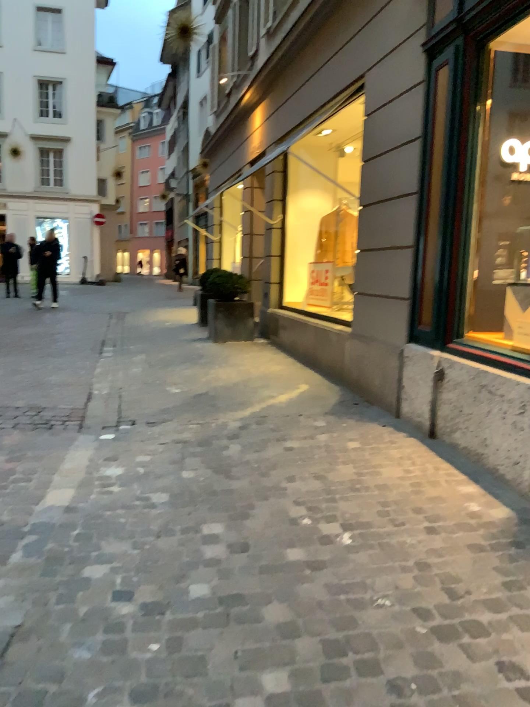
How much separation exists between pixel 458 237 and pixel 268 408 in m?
1.98

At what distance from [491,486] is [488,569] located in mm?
926

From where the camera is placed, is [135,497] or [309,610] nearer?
[309,610]

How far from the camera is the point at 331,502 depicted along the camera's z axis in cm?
307

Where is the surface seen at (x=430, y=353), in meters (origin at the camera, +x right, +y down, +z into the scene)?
(1.19, 0.06, 4.19)

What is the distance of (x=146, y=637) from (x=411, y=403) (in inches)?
118

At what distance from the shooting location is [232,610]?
2117 millimetres

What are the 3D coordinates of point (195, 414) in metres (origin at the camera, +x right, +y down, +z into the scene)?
(-0.54, 0.54, 4.65)

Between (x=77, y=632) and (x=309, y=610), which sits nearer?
(x=77, y=632)

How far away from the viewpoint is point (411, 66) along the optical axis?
15.4 ft

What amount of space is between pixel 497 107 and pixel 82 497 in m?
3.55

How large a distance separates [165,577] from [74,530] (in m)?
0.60

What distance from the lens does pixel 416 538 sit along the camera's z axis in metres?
2.67

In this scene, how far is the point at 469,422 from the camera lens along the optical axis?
3.78 m

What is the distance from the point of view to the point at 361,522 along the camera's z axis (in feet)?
9.34

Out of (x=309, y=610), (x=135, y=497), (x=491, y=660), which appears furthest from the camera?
(x=135, y=497)

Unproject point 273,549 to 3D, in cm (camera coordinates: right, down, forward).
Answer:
(4, 89, 257)

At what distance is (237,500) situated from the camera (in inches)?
122

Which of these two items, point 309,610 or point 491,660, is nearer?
point 491,660

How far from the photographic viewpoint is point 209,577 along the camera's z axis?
234 centimetres

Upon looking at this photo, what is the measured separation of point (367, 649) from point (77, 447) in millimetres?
2483

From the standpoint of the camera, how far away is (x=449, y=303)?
4188 millimetres

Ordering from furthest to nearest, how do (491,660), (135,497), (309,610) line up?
(135,497) > (309,610) > (491,660)
